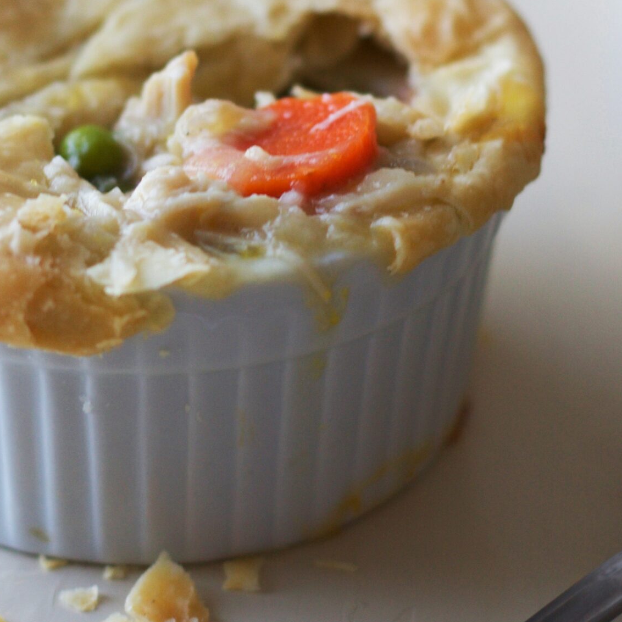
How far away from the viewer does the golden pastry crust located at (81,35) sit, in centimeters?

36.8 cm.

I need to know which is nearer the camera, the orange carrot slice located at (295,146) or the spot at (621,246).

The orange carrot slice located at (295,146).

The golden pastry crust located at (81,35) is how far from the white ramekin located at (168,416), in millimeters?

66 mm.

